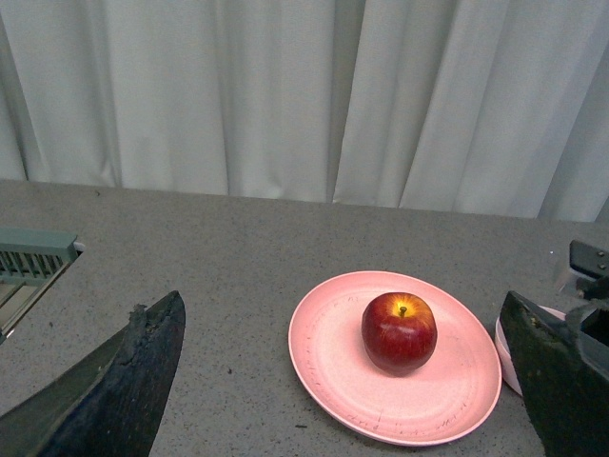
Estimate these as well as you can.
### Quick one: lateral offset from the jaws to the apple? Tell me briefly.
3.2 inches right.

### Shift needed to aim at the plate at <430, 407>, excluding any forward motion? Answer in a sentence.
Move 4.5 inches right and 10.6 inches down to align with the plate at <430, 407>.

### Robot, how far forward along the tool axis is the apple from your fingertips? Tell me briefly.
About 7.8 inches along the axis.

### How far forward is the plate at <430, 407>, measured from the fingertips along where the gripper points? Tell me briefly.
Roughly 6.3 inches ahead of the tips.

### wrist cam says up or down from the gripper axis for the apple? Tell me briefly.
Shift down, then it points at the apple.

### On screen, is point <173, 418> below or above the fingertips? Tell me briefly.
In the picture, point <173, 418> is below the fingertips.

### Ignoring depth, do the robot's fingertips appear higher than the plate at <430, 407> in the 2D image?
Yes.

